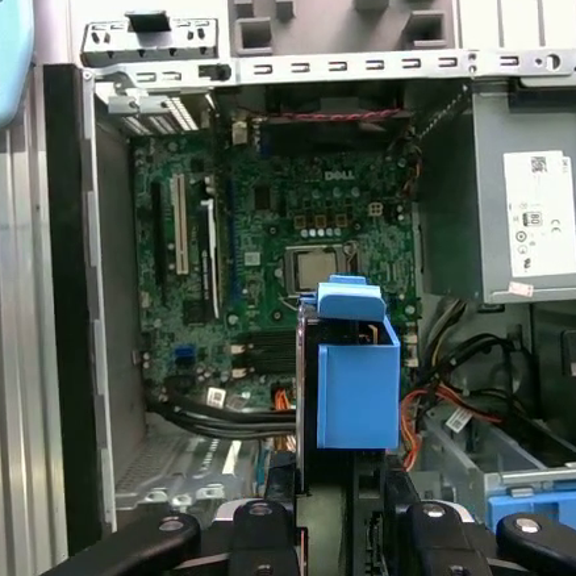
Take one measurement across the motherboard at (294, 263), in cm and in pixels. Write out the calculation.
Physical size ≈ 24.3 cm
Edge pixels: (139, 271), (415, 258)
Apparent size = √((415 − 139)² + (271 − 258)²) = 276 px
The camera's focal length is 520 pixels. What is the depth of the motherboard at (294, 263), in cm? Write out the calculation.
Depth = focal length × physical size / apparent size = 520 × 24.3 / 276 = 45.8 cm
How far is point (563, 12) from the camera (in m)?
0.49
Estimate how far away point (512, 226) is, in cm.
32.4
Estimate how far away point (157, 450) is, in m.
0.41
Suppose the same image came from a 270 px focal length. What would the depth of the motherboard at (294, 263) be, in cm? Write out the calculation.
Depth = focal length × physical size / apparent size = 270 × 24.3 / 276 = 23.8 cm
